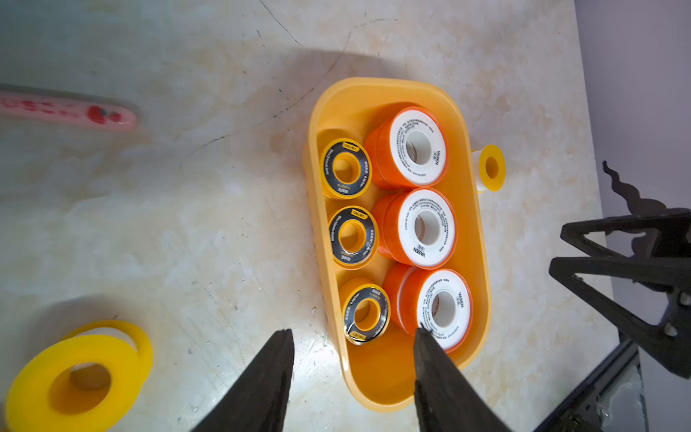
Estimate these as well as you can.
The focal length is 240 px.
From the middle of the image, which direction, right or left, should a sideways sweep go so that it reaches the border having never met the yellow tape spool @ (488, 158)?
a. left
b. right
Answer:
a. left
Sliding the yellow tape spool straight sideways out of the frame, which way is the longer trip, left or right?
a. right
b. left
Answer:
b. left
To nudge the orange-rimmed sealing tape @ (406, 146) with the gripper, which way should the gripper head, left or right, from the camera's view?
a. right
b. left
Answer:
a. right
